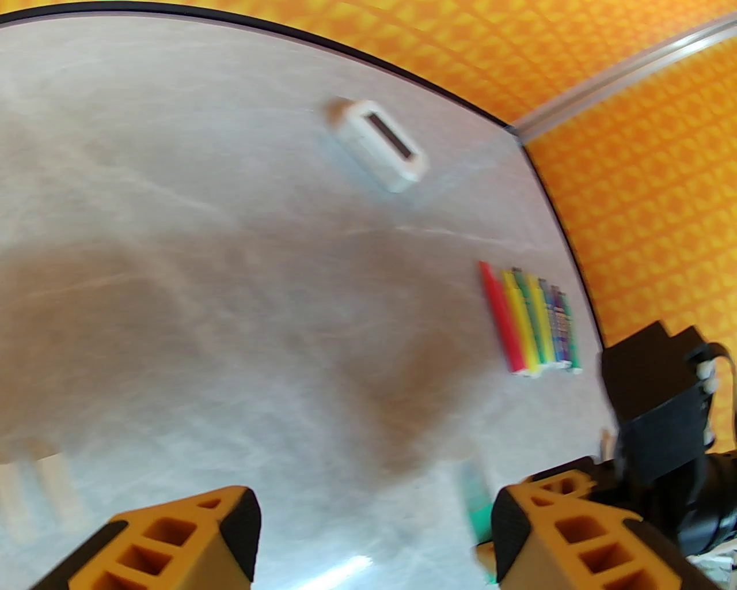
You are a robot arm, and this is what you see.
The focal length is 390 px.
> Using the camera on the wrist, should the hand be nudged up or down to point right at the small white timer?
The gripper, to aim squarely at the small white timer, must move in the image up.
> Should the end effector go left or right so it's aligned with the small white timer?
The side of the gripper that the small white timer is on is the right.
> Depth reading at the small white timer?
Relative to the camera, the small white timer sits at a depth of 29.9cm.
